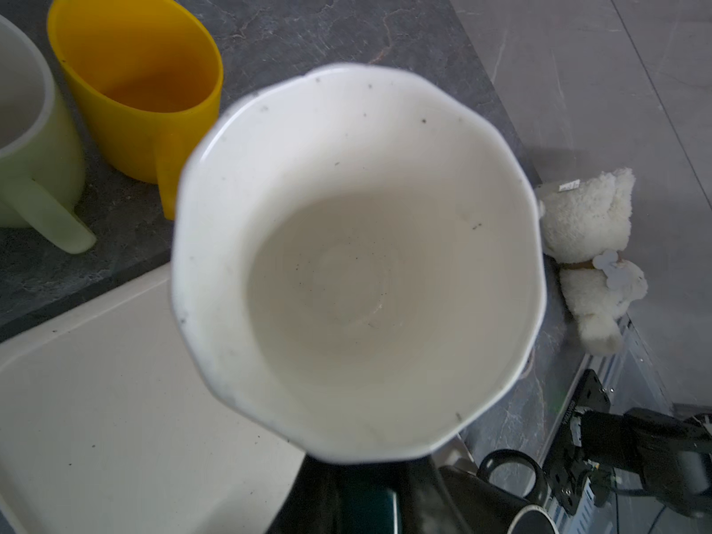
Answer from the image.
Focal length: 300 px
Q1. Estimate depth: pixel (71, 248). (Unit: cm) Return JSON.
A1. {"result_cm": 16.1}

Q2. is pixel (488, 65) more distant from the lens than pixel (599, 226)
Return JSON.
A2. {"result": true}

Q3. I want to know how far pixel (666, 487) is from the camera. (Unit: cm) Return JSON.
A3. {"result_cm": 32.6}

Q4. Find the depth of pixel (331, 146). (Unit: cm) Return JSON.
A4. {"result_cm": 8.0}

